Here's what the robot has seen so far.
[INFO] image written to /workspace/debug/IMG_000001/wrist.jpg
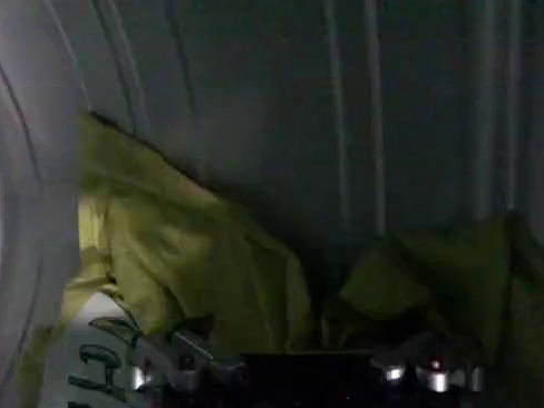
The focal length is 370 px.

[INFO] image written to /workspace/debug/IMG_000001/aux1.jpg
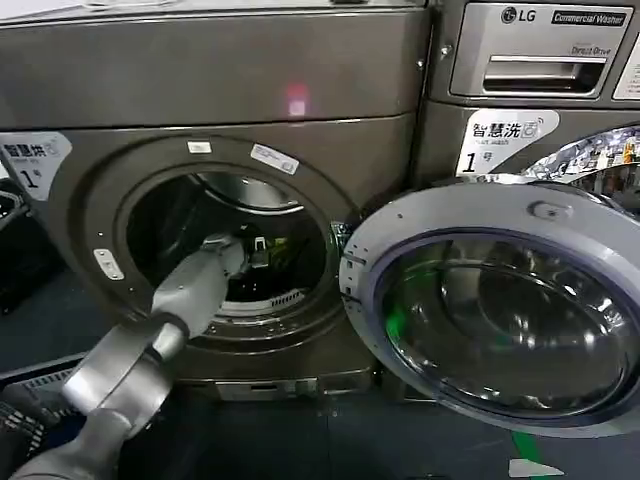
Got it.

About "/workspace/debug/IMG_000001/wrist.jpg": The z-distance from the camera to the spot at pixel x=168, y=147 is 0.234 m.
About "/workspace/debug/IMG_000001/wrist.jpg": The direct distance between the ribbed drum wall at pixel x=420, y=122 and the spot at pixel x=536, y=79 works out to 0.053 m.
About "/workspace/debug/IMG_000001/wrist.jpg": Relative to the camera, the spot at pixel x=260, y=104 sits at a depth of 0.208 m.
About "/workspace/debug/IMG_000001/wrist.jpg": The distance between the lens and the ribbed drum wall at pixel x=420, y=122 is 0.187 m.
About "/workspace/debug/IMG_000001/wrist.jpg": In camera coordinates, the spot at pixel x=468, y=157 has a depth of 0.186 m.
